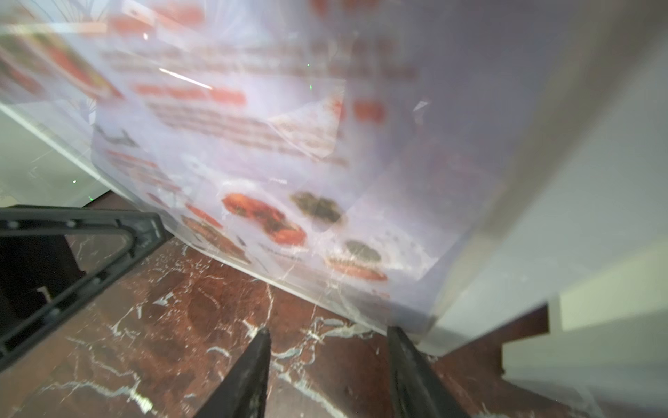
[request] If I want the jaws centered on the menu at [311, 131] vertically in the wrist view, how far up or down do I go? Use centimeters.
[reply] up: 7.8 centimeters
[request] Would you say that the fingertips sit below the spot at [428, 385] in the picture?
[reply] no
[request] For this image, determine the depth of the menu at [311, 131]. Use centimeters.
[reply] 5.1 centimeters
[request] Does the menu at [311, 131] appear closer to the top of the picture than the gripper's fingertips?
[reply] yes
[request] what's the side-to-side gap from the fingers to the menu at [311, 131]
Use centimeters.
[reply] left: 0.4 centimeters
